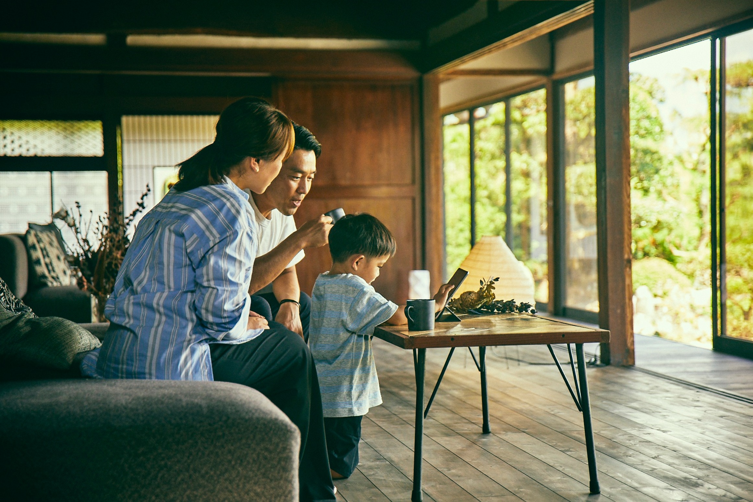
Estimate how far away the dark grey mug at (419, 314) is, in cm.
200.2
